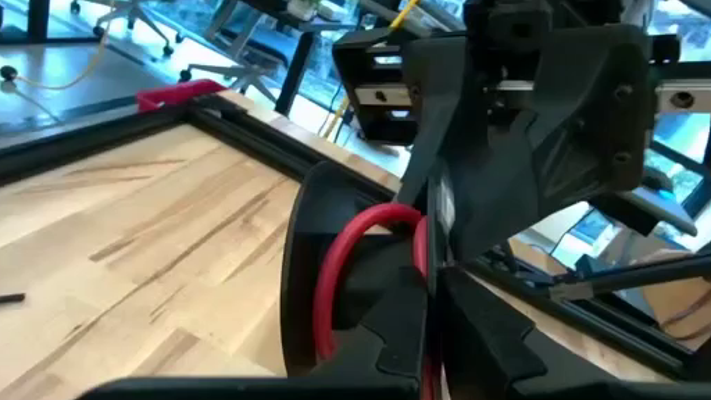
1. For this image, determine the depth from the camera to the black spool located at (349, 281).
About 11.5 centimetres from the camera.
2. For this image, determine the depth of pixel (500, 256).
About 58.2 centimetres from the camera.
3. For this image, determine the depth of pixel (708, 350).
About 52.0 centimetres from the camera.
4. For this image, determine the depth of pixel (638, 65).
About 12.7 centimetres from the camera.
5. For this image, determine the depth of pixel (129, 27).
About 303.4 centimetres from the camera.
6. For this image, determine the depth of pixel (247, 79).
About 280.0 centimetres from the camera.
